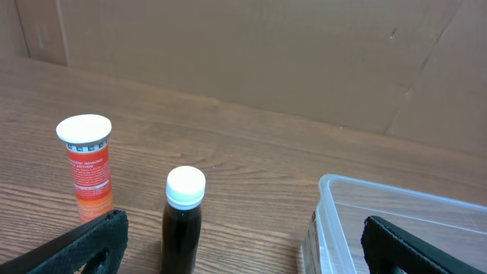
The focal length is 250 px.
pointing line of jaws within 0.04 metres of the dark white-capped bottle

no

